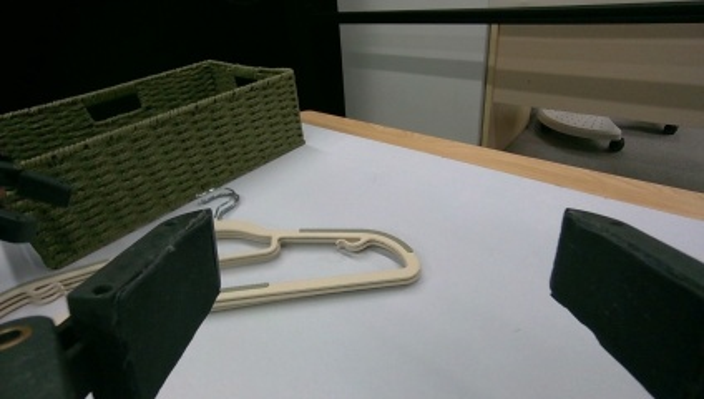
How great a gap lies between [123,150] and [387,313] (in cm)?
34.3

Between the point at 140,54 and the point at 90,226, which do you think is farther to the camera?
the point at 140,54

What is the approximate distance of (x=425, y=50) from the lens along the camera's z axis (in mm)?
1523

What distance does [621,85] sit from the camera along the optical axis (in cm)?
117.3

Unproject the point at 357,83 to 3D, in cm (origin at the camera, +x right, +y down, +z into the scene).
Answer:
(3.2, -57.5, 180.5)

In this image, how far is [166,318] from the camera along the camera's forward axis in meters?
0.071

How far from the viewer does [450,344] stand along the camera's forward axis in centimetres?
26.6

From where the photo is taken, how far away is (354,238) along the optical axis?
37.4 centimetres

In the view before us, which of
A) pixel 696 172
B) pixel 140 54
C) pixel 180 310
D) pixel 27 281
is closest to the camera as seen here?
pixel 180 310

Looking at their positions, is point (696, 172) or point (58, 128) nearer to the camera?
point (58, 128)

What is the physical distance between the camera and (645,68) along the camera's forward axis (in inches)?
43.86

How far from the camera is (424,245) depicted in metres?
0.361

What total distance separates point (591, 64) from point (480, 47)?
0.384m

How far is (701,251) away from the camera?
0.311 metres

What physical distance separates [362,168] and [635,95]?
45.37 inches

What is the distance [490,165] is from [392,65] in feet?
4.210

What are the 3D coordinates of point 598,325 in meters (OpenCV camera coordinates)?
(0.055, 0.028, 0.080)
